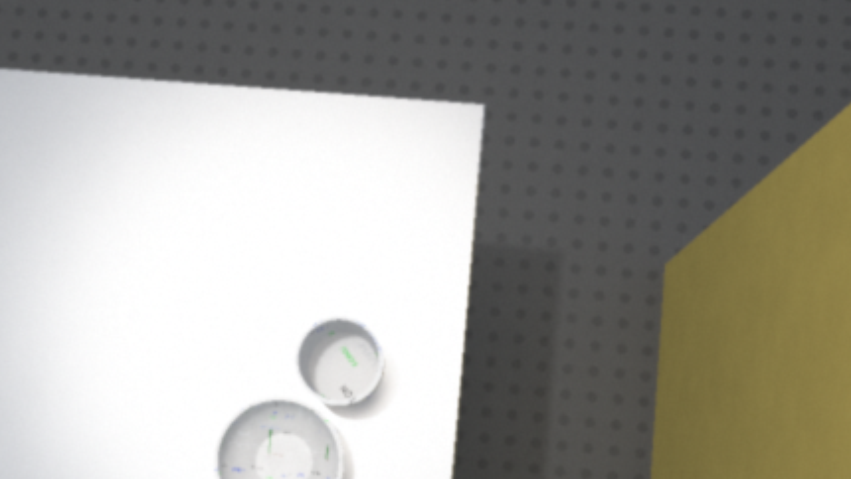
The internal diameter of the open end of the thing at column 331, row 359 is 76mm.
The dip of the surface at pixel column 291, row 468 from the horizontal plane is 0°.
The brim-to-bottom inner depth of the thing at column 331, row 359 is 72mm.
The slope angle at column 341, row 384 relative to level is 0°.
